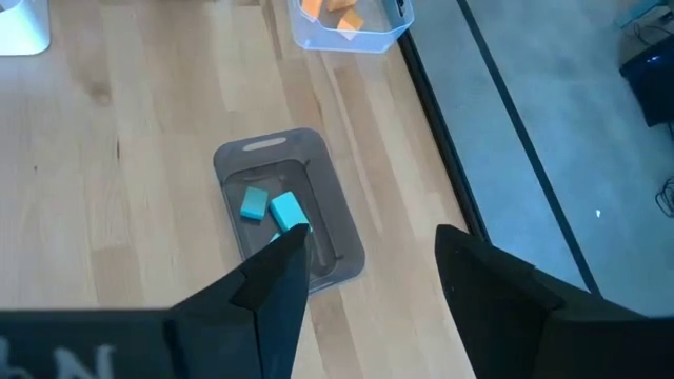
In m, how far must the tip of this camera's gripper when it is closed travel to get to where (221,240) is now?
0.383

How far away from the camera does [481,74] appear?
6.355ft

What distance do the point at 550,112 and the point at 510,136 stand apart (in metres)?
0.398

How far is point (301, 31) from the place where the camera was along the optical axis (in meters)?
0.557

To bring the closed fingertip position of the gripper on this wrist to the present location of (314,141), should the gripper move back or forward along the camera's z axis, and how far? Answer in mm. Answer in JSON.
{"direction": "forward", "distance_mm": 351}

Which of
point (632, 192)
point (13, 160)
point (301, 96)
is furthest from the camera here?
point (632, 192)

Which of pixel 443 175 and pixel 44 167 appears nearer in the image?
pixel 44 167

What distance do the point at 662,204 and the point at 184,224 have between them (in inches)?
109.03

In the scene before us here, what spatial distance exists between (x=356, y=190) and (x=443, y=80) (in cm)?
152.0

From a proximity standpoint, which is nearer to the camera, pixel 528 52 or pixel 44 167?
pixel 44 167

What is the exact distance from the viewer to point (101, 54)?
0.477 metres

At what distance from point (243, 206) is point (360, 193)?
0.600 feet

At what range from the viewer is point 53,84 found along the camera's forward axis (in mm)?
447

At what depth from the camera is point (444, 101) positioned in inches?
70.36

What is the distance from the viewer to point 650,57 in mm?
2240

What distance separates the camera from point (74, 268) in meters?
0.394

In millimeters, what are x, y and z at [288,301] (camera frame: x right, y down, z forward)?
(-12, 29, 85)

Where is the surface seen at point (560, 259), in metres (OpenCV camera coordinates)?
(1.150, 0.370, 1.732)

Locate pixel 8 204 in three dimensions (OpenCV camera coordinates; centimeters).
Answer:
(-38.4, 2.0, 39.5)

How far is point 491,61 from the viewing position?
1.990m

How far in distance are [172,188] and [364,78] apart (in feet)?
1.194

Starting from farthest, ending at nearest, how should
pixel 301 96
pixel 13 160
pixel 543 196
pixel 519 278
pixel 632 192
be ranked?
pixel 632 192 > pixel 543 196 > pixel 301 96 > pixel 13 160 > pixel 519 278

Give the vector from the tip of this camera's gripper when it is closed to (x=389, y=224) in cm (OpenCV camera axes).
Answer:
(7.1, 3.9, 42.2)

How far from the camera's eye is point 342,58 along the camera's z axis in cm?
59.9

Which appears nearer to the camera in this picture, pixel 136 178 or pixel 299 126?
pixel 136 178

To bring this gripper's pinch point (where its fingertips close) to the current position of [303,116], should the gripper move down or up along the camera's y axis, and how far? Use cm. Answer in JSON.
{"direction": "up", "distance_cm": 13.2}

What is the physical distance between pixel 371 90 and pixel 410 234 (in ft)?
0.846
